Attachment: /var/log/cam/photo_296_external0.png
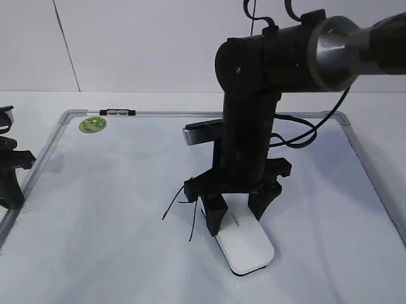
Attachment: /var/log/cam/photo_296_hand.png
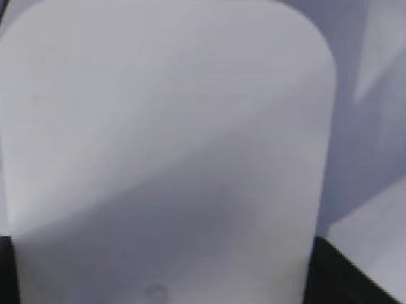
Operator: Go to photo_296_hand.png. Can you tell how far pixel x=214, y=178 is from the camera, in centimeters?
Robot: 10.3
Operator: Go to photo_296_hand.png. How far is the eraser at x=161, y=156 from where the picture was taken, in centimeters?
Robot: 10.1
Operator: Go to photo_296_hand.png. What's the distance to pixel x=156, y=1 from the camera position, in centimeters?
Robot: 9.2
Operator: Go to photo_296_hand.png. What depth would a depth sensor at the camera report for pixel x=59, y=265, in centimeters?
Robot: 10.8
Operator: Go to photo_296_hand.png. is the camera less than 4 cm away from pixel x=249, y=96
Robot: Nope
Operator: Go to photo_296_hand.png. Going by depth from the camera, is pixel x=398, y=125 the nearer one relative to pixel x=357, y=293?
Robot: Nope
